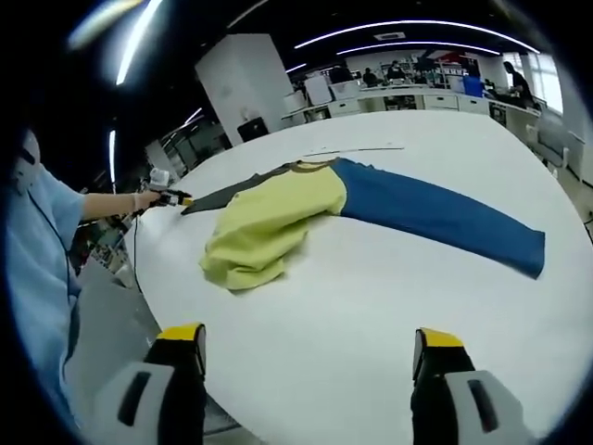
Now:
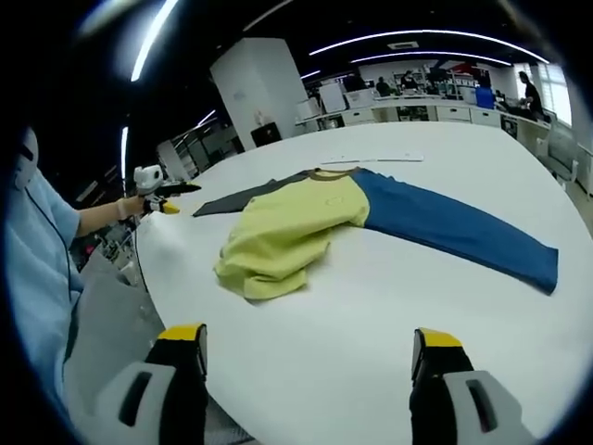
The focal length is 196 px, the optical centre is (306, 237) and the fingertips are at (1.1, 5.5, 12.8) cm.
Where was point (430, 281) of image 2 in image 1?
[408, 267]
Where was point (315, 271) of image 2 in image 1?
[292, 259]
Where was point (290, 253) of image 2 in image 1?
[269, 244]
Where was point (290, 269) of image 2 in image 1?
[269, 259]
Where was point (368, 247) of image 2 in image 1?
[346, 234]
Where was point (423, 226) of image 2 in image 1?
[402, 213]
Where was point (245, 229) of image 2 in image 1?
[228, 223]
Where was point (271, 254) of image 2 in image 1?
[251, 246]
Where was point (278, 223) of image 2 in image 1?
[259, 216]
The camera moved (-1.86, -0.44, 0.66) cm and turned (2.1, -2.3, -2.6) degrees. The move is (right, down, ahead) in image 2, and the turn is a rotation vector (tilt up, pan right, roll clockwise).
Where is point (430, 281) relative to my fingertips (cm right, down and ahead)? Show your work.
Match in image 1: (408, 267)
Lens distortion: too large to triangulate
Estimated depth: about 17.3 cm
Right of the camera: about 13.1 cm
Down from the camera: about 4.6 cm
From the fingertips = (right, down, depth) - fingertips = (13.1, 4.6, 17.3) - (1.1, 5.5, 12.8) = (12.0, -0.9, 4.5) cm
Is that point where the fingertips would close? no
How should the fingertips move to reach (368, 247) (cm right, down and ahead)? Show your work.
Match in image 1: (346, 234)
Lens distortion: too large to triangulate
Estimated depth: about 24.4 cm
Right of the camera: about 8.0 cm
Down from the camera: about 1.2 cm
From the fingertips = (right, down, depth) - fingertips = (8.0, 1.2, 24.4) - (1.1, 5.5, 12.8) = (6.9, -4.3, 11.6) cm
Is that point where the fingertips would close? no
